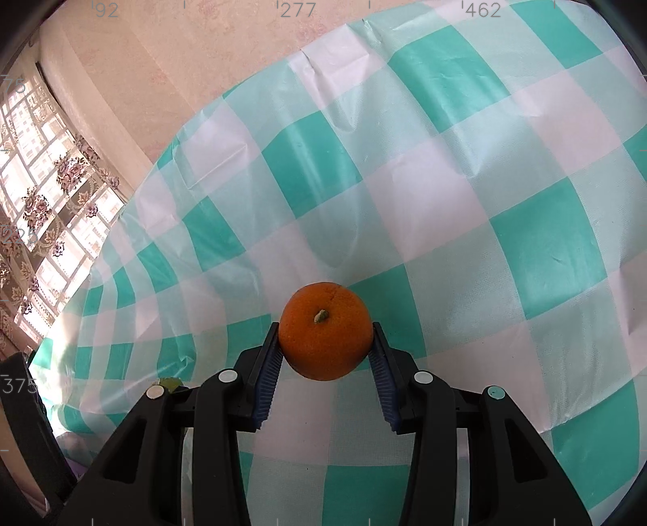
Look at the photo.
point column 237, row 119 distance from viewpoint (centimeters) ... 15
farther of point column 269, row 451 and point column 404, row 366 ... point column 269, row 451
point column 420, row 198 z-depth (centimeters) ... 13
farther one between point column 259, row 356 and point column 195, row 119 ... point column 195, row 119
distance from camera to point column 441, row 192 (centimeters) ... 13
